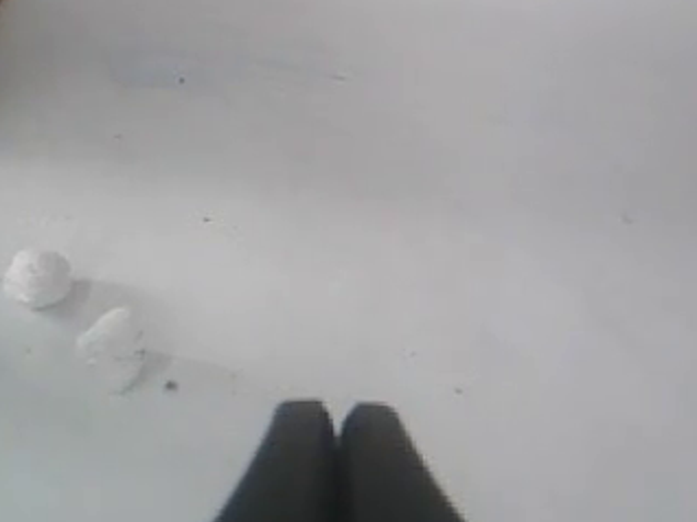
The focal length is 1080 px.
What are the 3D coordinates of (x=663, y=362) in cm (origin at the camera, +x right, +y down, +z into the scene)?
(10.6, 3.4, 37.1)

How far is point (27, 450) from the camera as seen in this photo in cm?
30.1

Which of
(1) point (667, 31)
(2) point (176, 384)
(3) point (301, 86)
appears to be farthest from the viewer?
(1) point (667, 31)

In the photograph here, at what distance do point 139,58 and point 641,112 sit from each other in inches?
9.06

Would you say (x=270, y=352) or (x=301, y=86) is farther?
(x=301, y=86)

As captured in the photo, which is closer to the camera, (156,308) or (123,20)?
(156,308)

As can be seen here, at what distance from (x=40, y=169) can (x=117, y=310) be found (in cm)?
8.0

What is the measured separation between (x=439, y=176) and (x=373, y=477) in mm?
341

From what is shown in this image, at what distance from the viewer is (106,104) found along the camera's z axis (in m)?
0.43

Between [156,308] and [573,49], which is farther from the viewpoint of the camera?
[573,49]

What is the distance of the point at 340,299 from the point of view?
0.37 m

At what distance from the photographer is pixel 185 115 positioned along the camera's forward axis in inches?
17.21

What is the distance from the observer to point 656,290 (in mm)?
401

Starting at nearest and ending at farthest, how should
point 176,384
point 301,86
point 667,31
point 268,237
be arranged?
point 176,384, point 268,237, point 301,86, point 667,31

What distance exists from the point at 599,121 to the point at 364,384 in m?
0.21

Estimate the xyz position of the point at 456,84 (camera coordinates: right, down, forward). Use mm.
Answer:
(50, -81, 494)

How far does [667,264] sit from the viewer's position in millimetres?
414

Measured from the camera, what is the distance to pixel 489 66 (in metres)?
0.51

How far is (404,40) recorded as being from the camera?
0.52 meters

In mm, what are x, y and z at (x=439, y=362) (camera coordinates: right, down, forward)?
(29, 33, 353)

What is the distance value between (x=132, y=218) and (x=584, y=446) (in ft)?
0.56

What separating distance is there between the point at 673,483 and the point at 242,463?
12.9 centimetres

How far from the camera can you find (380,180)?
1.395 ft
